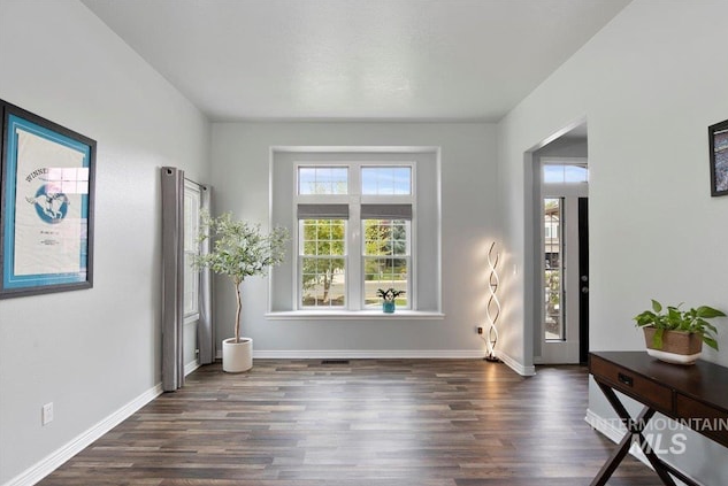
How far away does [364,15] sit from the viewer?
2.89m

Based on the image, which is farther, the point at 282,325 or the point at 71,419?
the point at 282,325

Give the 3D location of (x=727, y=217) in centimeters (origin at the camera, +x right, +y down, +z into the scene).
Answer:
(185, -13, 206)

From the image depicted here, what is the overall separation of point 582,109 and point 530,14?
94 cm

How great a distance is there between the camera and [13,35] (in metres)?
2.24

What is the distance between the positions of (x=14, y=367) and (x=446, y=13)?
3491mm

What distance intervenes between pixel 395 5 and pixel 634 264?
241 cm

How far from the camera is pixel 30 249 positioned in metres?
2.38

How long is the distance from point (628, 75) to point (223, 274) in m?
4.54

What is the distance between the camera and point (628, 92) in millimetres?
2804

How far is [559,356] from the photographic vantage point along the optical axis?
5.06m

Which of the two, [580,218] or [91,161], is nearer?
[91,161]

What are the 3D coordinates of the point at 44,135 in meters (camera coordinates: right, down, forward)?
(-1.94, -0.66, 2.46)

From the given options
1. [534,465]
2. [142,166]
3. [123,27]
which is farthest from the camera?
[142,166]

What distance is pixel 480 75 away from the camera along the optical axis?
153 inches

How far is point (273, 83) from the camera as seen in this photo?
13.3 feet

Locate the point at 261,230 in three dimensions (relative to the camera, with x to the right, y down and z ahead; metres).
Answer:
(-1.32, -0.16, 5.22)

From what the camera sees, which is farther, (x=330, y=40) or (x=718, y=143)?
(x=330, y=40)

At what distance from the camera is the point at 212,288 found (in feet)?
16.4

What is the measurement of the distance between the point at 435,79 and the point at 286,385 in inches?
134

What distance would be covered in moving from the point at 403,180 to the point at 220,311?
3.02m

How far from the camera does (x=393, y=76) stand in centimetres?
387

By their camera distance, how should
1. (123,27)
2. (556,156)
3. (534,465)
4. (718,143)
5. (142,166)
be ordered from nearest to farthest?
(718,143)
(534,465)
(123,27)
(142,166)
(556,156)
